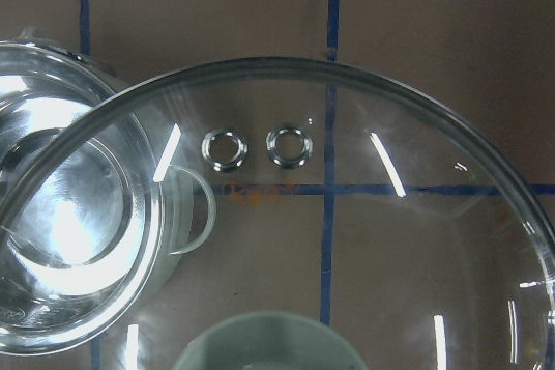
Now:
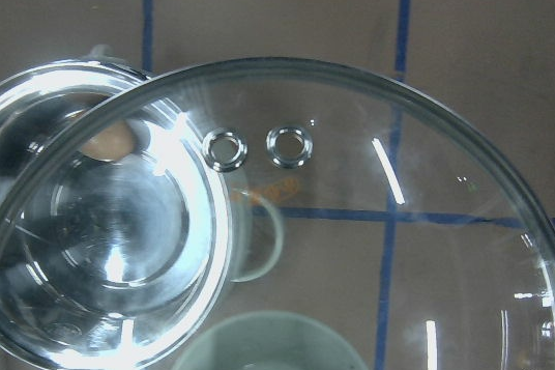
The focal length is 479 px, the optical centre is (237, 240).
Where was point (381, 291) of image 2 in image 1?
[324, 263]
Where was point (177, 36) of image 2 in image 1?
[114, 19]
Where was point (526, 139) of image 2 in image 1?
[454, 110]
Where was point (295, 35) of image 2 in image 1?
[230, 15]
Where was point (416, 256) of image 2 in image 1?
[356, 227]
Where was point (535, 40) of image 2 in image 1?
[459, 14]
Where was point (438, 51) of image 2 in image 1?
[368, 27]
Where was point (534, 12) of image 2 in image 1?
out of view
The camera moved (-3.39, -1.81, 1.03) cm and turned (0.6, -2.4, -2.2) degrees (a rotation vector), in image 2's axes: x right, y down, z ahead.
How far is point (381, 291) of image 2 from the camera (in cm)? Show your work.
Same point in image 1: (324, 263)
Lens distortion: small
With the camera's turn undone = (324, 263) rotated by (-0.6, 2.4, 2.2) degrees = (344, 272)
Parallax in x = 344 - 381 = -37 px
Pixels from centre = 344 - 237 = 107 px
Depth = (focal length * move right - pixels from centre * move ahead) / parallax = (479 * (-3.39) - 107 * 1.03) / (-37) = (-1623.81 - 110.21) / (-37) = -1734.02 / (-37) = 46.9 cm
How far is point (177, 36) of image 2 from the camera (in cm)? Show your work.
Same point in image 1: (114, 19)
Lens distortion: small
With the camera's turn undone = (114, 19) rotated by (-0.6, 2.4, 2.2) degrees = (144, 23)
Parallax in x = 144 - 177 = -33 px
Pixels from centre = 144 - 237 = -93 px
Depth = (focal length * move right - pixels from centre * move ahead) / parallax = (479 * (-3.39) - (-93) * 1.03) / (-33) = (-1623.81 - (-95.79)) / (-33) = -1528.02 / (-33) = 46.3 cm
